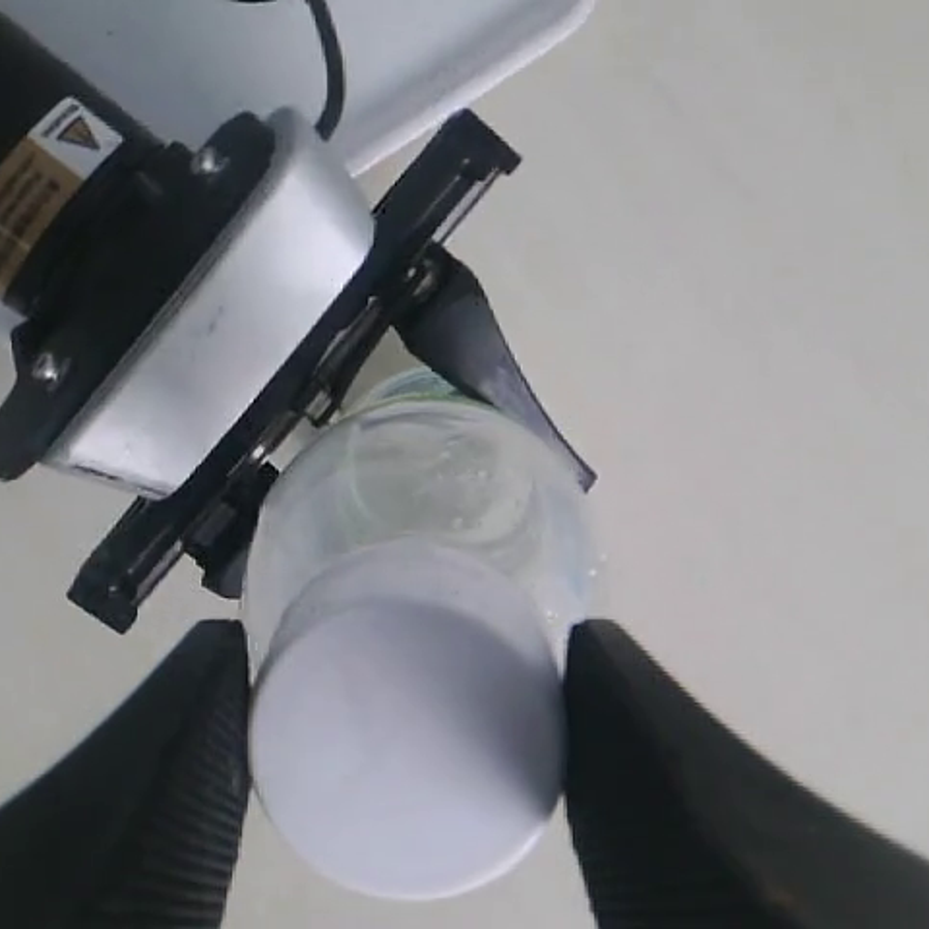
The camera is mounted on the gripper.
On which side, left or right, of the fingers is the white tray at [430, 47]? Format: JSON
Answer: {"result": "right"}
How far forward is the white tray at [430, 47], measured from the fingertips along where the gripper points in centimeters? Format: JSON
Answer: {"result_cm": 27.2}
